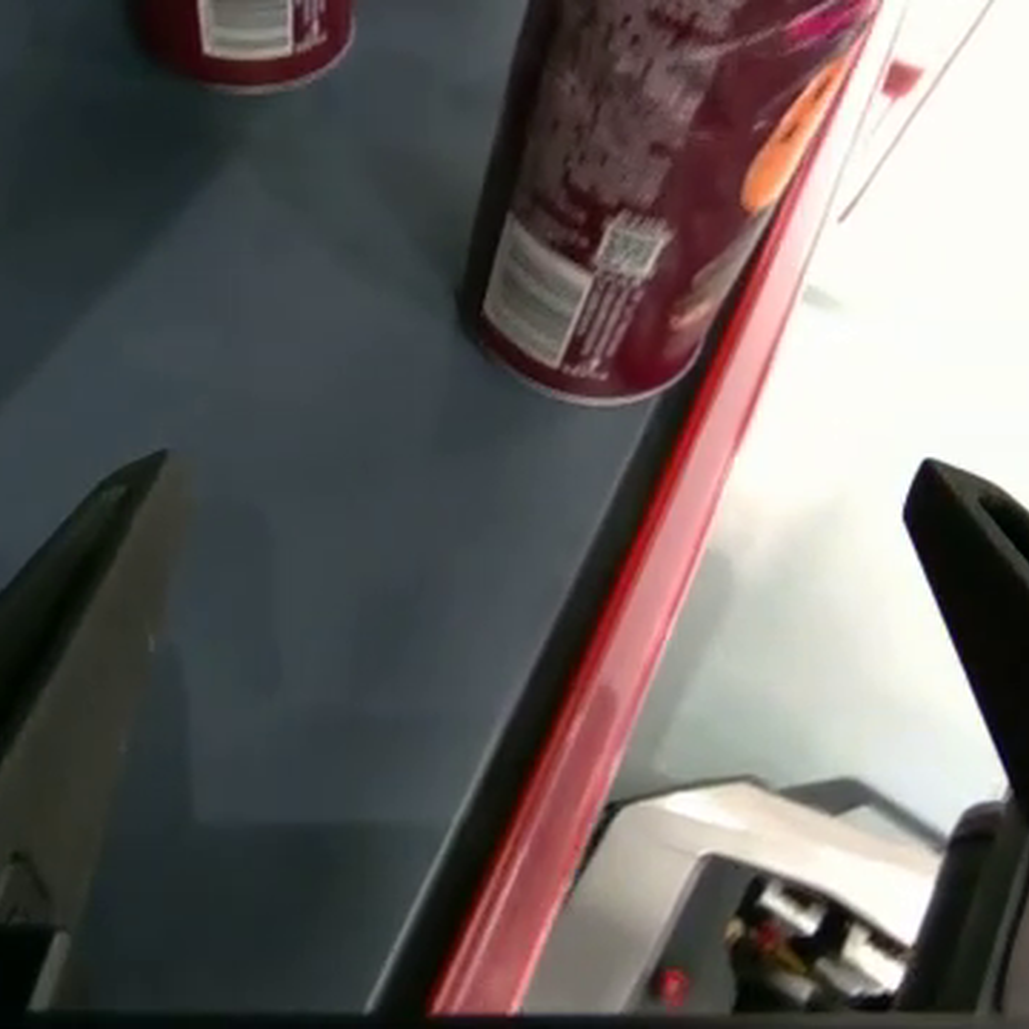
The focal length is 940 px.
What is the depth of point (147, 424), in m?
0.215
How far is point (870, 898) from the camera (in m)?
0.865
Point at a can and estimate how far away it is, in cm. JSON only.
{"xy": [670, 90], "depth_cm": 16.2}
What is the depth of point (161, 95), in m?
0.262
